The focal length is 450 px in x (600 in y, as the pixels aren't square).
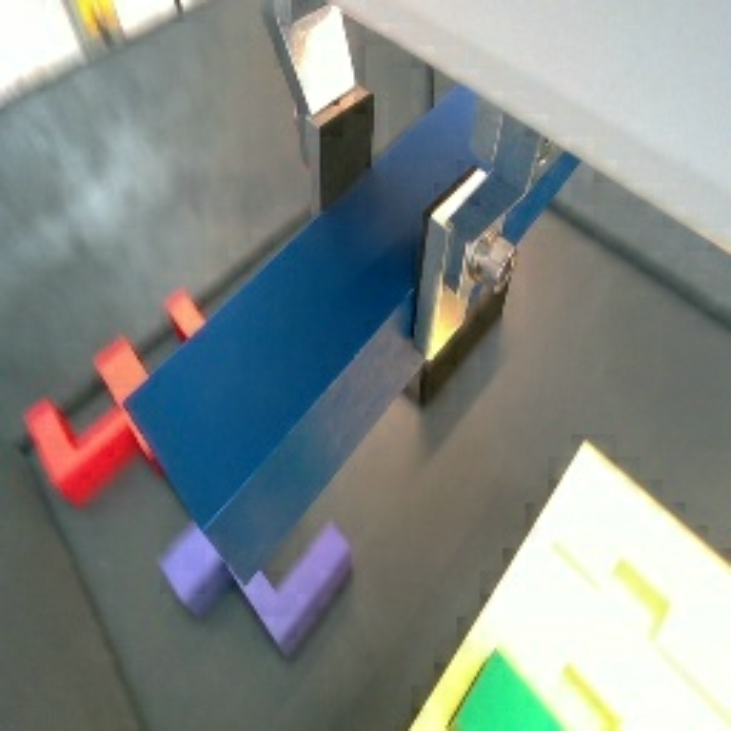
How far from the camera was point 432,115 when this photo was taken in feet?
0.573

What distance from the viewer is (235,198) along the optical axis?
0.484m

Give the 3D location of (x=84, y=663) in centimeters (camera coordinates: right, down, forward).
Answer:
(-18.2, 14.8, 29.6)

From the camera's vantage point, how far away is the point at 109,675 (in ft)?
0.987

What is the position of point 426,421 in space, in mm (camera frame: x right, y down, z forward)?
(61, 34, 394)

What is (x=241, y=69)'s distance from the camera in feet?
1.593

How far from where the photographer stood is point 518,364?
418 millimetres

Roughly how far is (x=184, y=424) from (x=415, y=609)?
25.2cm

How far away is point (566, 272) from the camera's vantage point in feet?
1.540

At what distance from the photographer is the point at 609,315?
1.444 feet

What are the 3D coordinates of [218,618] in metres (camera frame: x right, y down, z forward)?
(-0.101, 0.136, 0.324)

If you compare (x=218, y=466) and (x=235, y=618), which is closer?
(x=218, y=466)

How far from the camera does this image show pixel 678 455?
369 millimetres

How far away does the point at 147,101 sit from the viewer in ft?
1.449

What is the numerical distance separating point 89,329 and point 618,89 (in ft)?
1.516

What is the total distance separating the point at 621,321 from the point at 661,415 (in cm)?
8.3

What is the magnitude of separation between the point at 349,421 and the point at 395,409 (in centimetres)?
25.7

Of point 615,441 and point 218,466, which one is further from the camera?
point 615,441

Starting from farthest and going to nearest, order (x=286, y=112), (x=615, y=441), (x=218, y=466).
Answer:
1. (x=286, y=112)
2. (x=615, y=441)
3. (x=218, y=466)

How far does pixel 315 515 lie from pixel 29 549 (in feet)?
0.703

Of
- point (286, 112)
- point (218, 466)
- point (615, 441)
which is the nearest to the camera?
point (218, 466)

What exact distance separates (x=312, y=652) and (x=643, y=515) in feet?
0.765

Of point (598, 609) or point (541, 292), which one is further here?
point (541, 292)
